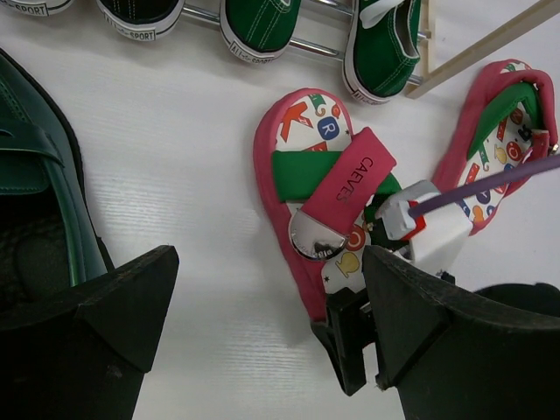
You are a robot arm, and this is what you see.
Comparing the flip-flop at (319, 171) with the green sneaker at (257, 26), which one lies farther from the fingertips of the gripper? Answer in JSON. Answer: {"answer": "green sneaker"}
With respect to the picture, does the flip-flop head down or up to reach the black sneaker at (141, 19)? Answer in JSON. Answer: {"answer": "up"}
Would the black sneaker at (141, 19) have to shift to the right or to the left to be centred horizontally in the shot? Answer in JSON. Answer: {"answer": "right"}
